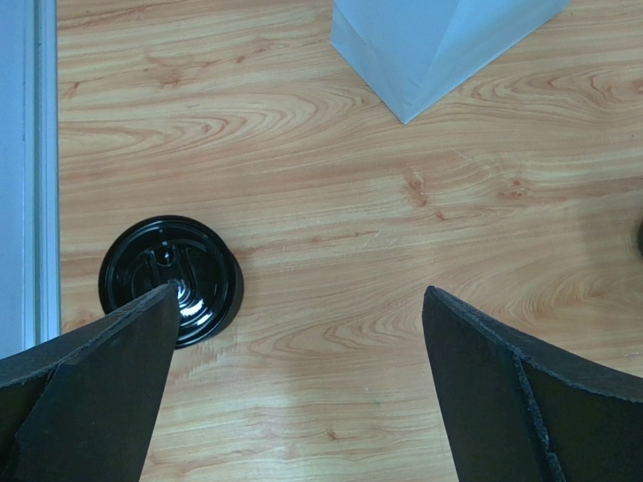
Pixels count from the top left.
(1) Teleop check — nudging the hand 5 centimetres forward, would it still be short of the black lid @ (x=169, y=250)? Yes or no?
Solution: Yes
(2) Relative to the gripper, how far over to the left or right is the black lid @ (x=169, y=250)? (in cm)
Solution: Left by 9.3 centimetres
